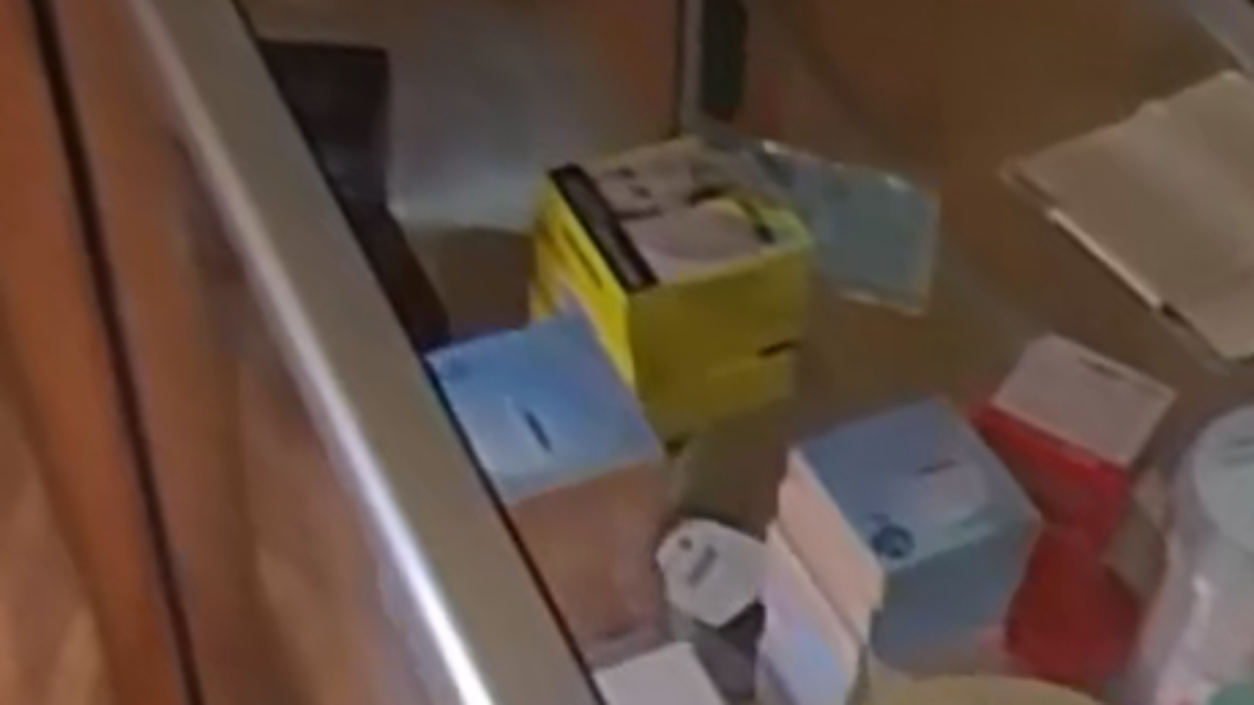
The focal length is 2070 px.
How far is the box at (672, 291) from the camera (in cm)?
86.1
